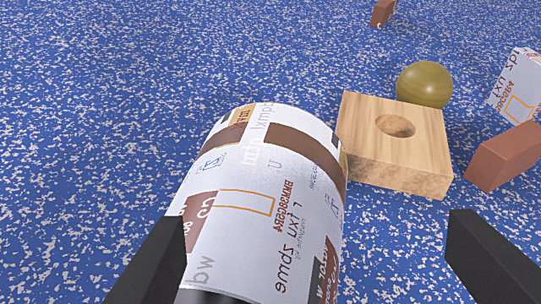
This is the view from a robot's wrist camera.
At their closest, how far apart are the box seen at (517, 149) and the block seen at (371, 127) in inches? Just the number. 0.6
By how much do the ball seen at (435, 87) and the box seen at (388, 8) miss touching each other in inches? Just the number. 5.8
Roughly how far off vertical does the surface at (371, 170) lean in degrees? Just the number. 0
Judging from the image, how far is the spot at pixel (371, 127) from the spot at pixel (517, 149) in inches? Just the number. 3.6
